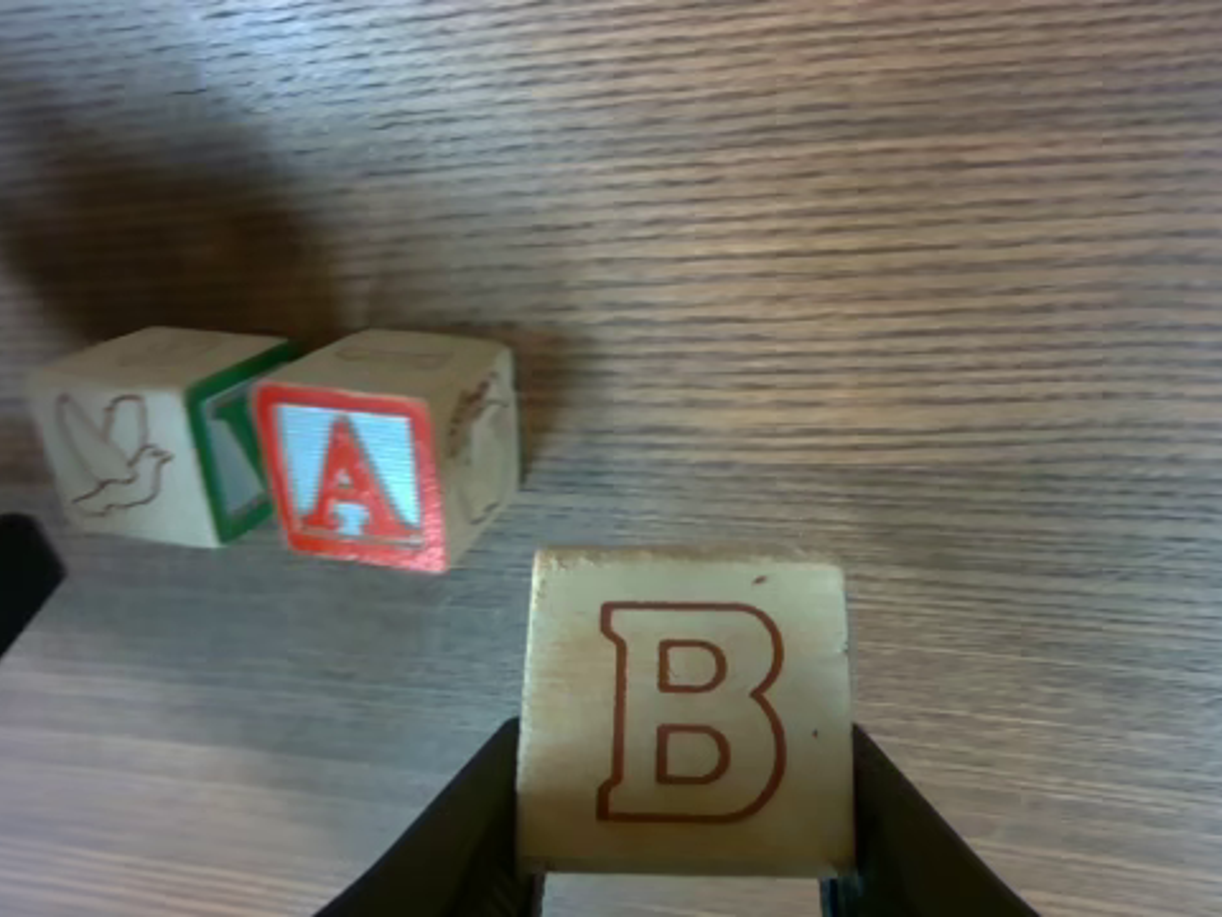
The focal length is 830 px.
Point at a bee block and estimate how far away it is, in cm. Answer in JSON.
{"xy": [138, 406], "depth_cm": 12.9}
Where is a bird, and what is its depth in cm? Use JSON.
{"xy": [120, 459], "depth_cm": 13.4}
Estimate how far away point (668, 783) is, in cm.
7.7
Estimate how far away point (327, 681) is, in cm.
18.9
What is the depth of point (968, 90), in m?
0.114
